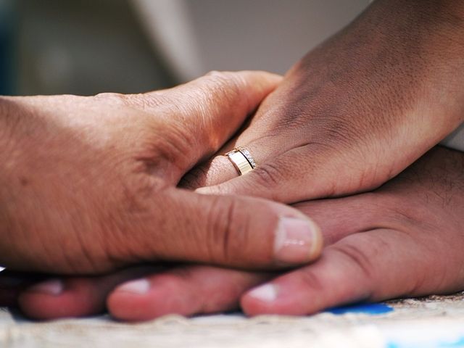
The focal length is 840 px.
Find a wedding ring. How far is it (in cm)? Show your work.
Pixel: (241, 160)
Opposite edges: (232, 150), (251, 170)
Apparent span = sqrt((251 - 232)^2 + (170 - 150)^2) = 28 px
Real span: about 1.1 cm
Depth = focal length * real span / apparent span = 840 * 1.1 / 28 = 33.0 cm
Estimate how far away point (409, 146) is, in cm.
32.4
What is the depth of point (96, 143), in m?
0.271
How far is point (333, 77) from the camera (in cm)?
35.2
